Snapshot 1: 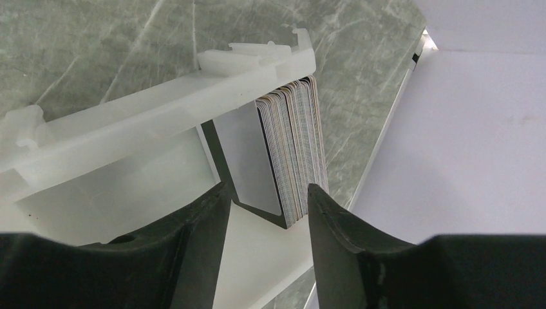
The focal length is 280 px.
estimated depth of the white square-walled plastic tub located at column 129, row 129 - 8 centimetres.
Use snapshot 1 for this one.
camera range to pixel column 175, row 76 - 16 centimetres.
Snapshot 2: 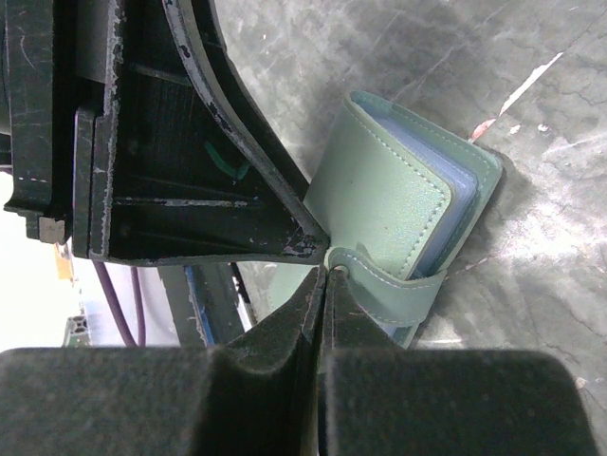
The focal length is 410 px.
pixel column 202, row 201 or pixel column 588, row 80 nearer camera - Pixel column 588, row 80.
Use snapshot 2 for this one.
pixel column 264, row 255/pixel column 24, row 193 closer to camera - Pixel column 24, row 193.
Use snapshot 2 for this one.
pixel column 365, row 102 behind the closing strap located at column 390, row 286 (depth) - 3 centimetres.
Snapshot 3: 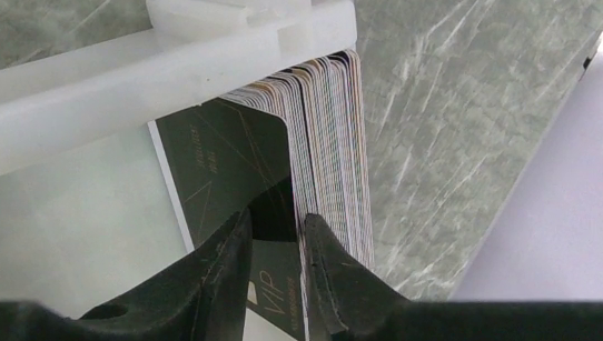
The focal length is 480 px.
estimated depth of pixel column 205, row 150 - 15 centimetres.
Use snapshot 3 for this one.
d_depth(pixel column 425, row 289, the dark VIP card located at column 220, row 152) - 17 centimetres.
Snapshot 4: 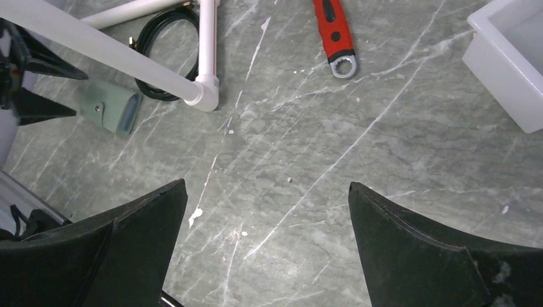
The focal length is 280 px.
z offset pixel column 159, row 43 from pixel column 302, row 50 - 10 centimetres.
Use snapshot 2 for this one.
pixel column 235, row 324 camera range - 29 centimetres.
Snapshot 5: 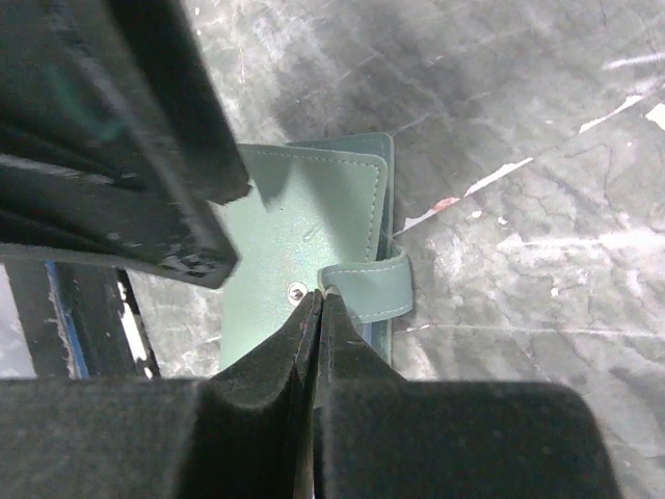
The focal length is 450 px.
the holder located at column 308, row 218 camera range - 17 centimetres.
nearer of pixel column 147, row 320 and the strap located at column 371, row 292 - The strap located at column 371, row 292.
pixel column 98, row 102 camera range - 9 centimetres.
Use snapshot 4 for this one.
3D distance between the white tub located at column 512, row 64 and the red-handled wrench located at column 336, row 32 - 19 centimetres.
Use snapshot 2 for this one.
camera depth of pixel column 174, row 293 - 38 centimetres.
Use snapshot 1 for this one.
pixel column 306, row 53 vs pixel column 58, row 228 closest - Pixel column 306, row 53.
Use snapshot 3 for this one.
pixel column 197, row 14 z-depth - 13 centimetres.
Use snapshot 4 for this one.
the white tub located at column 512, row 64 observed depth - 22 centimetres.
